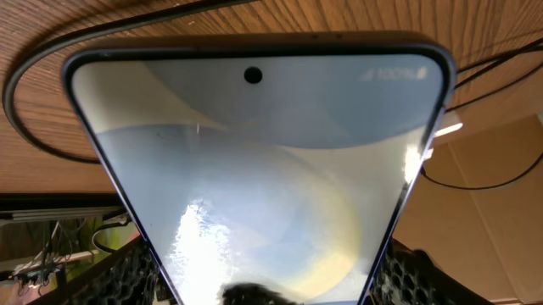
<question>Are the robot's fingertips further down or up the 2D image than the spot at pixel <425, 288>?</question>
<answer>up</answer>
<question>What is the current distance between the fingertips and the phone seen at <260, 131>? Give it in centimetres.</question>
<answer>4.9 centimetres</answer>
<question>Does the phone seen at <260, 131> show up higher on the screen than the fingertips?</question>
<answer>yes</answer>
